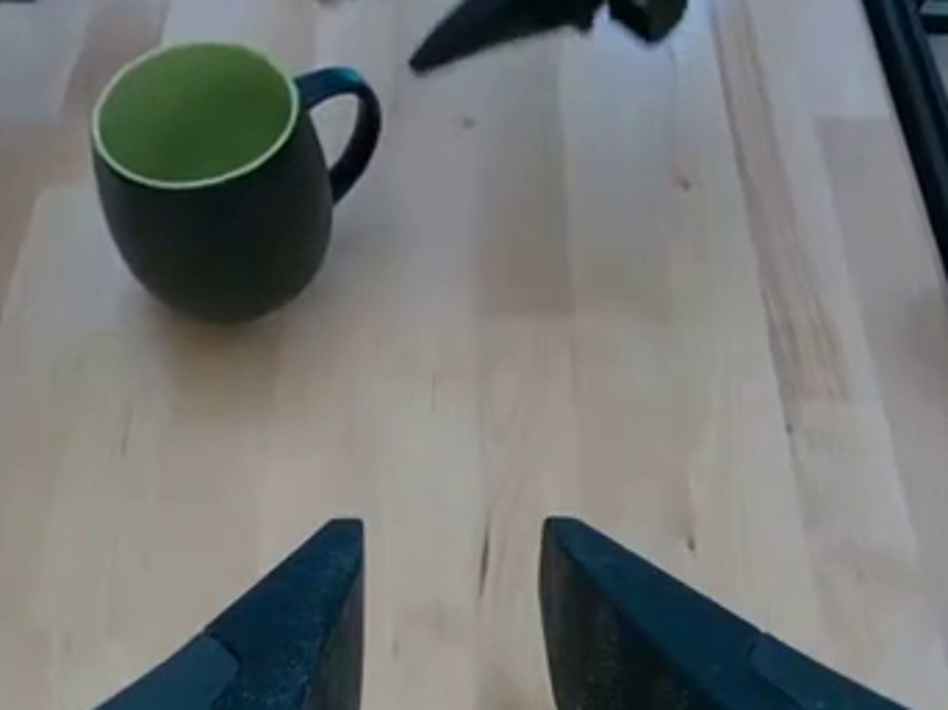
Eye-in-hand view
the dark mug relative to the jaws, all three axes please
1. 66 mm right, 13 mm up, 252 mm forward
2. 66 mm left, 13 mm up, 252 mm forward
2
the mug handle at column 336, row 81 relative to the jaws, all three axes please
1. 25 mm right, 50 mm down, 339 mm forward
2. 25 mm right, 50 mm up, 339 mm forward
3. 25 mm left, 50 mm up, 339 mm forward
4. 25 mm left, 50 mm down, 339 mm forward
3
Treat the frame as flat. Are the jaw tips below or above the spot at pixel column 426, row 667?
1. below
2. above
2
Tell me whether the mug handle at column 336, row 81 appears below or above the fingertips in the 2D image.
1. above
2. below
1
